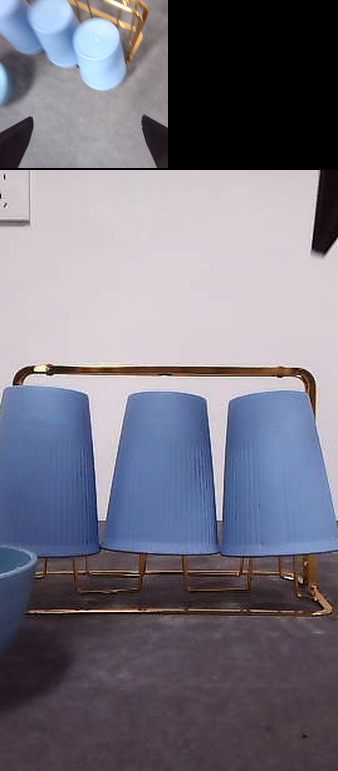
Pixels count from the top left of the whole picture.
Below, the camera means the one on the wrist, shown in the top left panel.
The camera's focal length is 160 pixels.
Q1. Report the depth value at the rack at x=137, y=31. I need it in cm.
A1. 19.3 cm

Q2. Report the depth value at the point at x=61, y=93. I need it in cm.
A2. 34.1 cm

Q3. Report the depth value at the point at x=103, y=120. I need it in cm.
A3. 31.7 cm

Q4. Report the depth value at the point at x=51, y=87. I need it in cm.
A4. 34.7 cm

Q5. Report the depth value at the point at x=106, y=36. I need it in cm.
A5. 18.9 cm

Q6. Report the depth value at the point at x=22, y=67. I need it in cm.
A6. 36.7 cm

